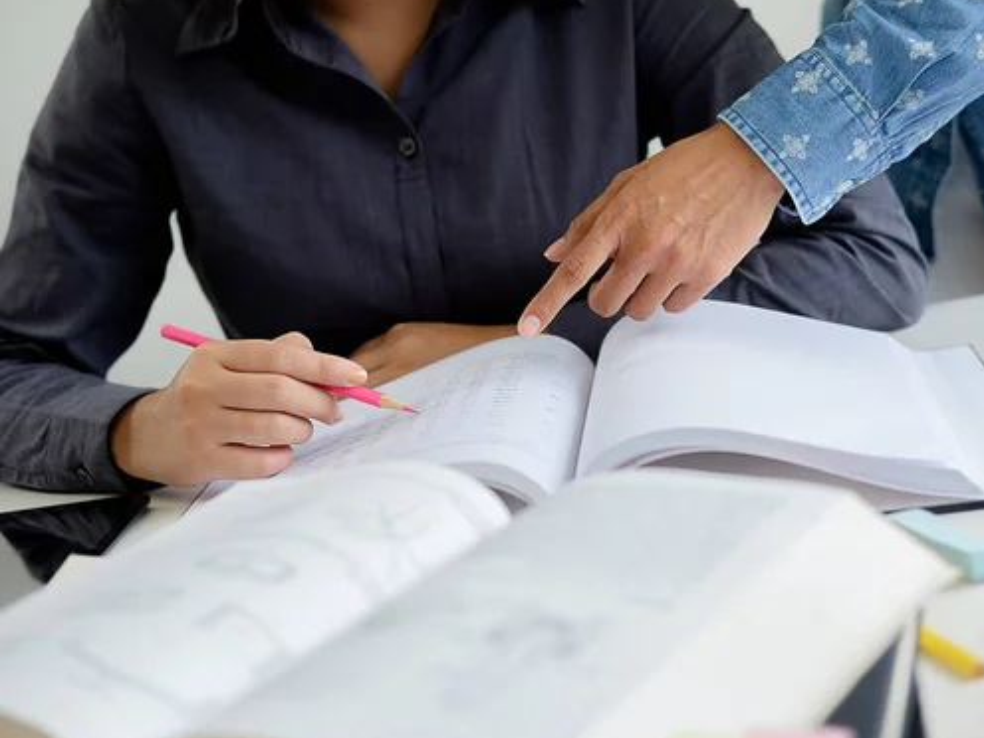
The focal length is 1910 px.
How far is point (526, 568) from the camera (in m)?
0.612
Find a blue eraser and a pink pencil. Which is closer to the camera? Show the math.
Blue eraser: at (957, 544), depth: about 74.7 cm
Pink pencil: at (342, 391), depth: about 88.4 cm
Compare the depths: 74.7 < 88.4
Closer: blue eraser
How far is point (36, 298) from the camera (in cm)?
109.5
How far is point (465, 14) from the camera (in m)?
1.085
